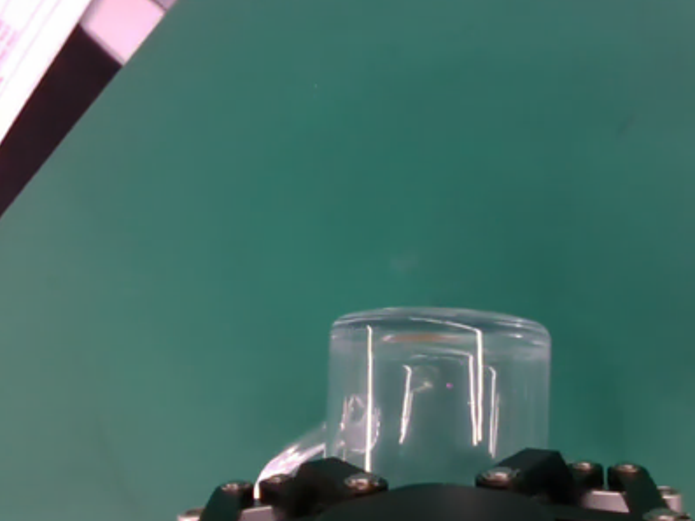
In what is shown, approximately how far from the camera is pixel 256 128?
0.340 meters

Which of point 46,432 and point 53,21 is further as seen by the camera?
point 53,21

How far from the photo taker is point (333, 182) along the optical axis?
32.5cm

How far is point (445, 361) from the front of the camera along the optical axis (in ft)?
0.892

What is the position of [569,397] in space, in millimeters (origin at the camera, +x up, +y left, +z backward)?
(-51, -82, -285)

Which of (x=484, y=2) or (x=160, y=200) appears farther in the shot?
(x=160, y=200)

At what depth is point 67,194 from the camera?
371mm

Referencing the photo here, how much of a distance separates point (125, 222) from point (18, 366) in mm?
81

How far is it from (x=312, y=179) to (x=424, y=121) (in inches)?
2.06

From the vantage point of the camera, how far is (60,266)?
368 mm

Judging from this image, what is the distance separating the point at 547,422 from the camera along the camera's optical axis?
27.8 centimetres

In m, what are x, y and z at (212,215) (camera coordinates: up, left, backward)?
(0.019, 0.057, -0.343)

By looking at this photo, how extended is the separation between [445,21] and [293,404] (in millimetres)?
166

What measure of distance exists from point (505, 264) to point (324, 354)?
8.1cm

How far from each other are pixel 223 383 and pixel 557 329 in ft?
0.457

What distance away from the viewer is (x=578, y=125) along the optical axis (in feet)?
0.956

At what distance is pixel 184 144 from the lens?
35.2 cm

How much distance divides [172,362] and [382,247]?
103 millimetres

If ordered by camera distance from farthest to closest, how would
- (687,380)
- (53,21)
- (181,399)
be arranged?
(53,21) → (181,399) → (687,380)

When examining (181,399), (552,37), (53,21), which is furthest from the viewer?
(53,21)

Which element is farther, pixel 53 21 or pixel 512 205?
pixel 53 21

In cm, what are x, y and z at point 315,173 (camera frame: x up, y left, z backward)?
(3.6, 1.3, -32.9)

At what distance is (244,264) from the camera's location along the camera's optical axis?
33.7 centimetres
